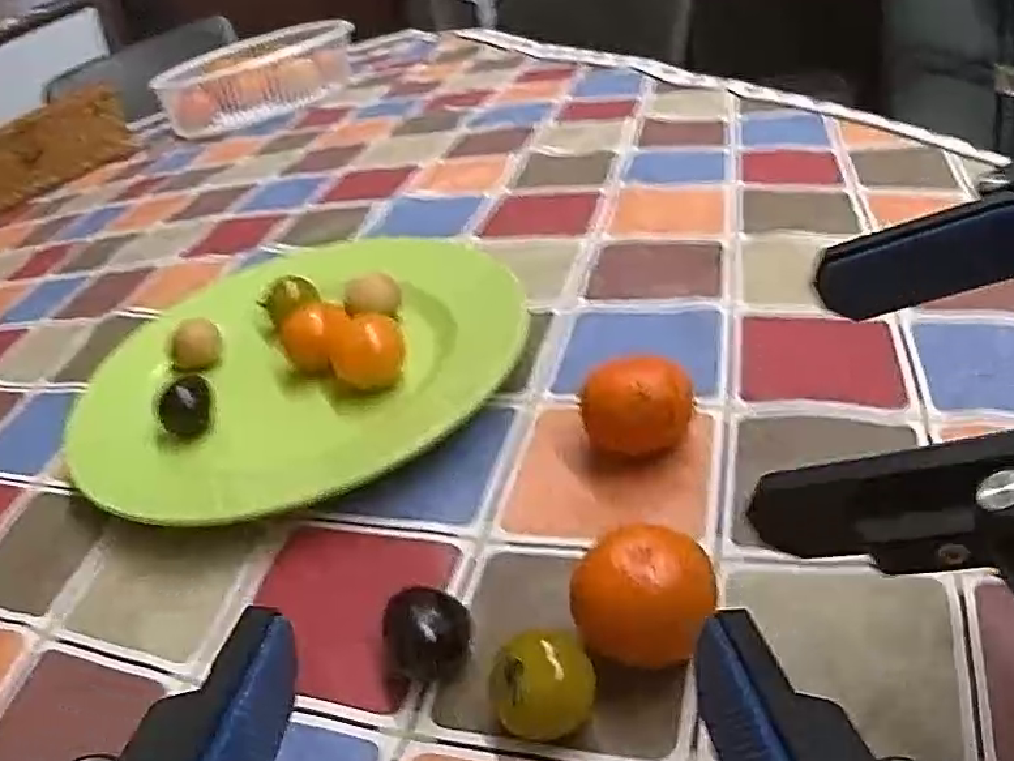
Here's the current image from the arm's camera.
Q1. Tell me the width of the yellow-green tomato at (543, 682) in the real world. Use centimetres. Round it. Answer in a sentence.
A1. A gripper closing on the yellow-green tomato at (543, 682) needs an opening of about 3 cm.

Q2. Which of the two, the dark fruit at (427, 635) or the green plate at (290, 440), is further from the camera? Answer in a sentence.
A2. Of the dark fruit at (427, 635) and the green plate at (290, 440), the one farther from the camera is the green plate.

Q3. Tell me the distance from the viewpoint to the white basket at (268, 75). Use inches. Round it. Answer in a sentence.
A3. The white basket at (268, 75) has a depth from the camera of 33 in.

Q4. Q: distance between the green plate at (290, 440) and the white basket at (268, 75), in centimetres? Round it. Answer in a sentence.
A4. The green plate at (290, 440) and the white basket at (268, 75) are 67 cm apart.

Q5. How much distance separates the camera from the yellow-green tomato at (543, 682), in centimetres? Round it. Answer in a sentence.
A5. The distance between the lens and the yellow-green tomato at (543, 682) is 19 cm.

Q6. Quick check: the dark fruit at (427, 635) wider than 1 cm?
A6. yes

